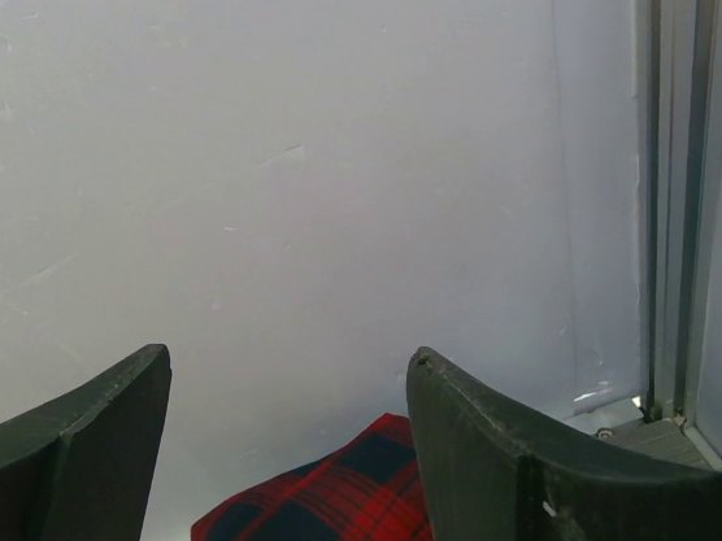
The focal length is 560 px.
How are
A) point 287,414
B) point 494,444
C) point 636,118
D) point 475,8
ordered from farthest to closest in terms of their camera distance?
point 287,414 → point 636,118 → point 475,8 → point 494,444

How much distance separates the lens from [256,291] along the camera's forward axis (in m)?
0.358

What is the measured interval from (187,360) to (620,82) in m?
0.314

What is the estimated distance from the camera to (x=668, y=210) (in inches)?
13.96

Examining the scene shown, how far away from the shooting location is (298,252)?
13.63 inches

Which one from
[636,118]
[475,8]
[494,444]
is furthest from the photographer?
[636,118]

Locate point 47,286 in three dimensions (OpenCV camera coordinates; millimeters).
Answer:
(-191, 9, 323)

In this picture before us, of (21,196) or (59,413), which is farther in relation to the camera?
(21,196)

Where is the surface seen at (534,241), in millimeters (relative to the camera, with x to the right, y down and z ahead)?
(112, -18, 383)

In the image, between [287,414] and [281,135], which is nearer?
[281,135]

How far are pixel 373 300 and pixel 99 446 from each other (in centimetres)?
29.7

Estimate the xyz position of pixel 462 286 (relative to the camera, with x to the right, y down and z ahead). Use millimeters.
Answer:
(68, 11, 392)

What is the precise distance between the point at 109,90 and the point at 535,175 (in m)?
0.244

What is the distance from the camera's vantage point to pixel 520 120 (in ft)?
1.069

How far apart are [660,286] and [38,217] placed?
39.6cm

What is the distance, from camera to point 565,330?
1.454ft

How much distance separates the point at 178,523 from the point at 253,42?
1.419 feet

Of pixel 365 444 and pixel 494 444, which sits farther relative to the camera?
pixel 365 444

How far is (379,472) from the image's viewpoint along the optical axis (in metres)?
0.337

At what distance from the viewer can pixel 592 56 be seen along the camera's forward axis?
1.027ft

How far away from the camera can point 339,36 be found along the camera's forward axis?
275 mm

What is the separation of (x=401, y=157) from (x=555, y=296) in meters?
0.170

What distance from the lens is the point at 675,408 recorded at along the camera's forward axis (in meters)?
0.490
